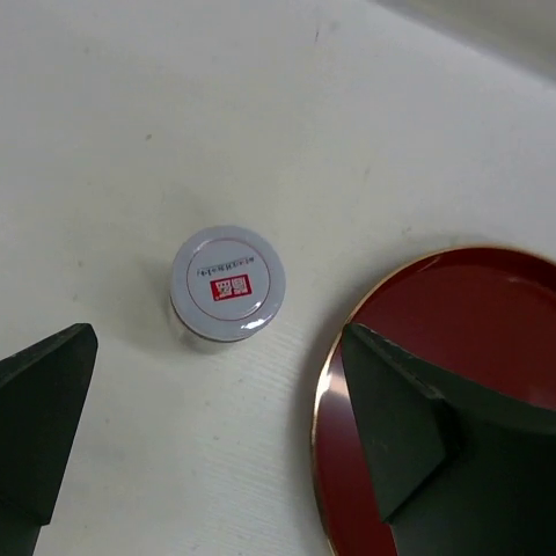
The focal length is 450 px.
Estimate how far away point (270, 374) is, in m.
0.324
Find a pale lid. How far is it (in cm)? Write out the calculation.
Pixel: (228, 284)
Endpoints: (228, 226), (228, 341)
Size in the image = 341 − 226 = 115 px
Physical size ≈ 6.2 cm
Depth = focal length × physical size ÷ size in the image = 450 × 6.2 ÷ 115 = 24.3 cm
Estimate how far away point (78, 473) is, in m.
0.291
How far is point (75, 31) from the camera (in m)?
0.366
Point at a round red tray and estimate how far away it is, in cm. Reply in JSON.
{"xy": [498, 315], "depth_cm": 36.1}
